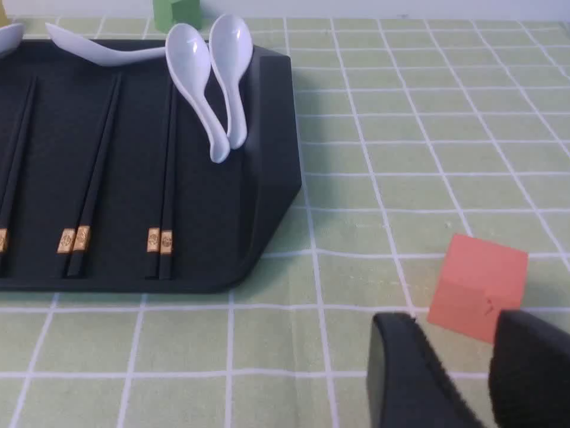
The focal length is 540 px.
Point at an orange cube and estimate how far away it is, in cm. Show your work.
Location: (478, 285)
Edge pixels: (465, 335), (494, 242)
Span in the image = √((494 − 465)² + (335 − 242)²) = 97 px
Physical span ≈ 5.1 cm
Distance from the camera = focal length × physical span ÷ span in the image = 540 × 5.1 ÷ 97 = 28.4 cm
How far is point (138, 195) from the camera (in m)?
0.366
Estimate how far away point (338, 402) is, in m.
0.260
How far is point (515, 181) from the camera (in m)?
0.378
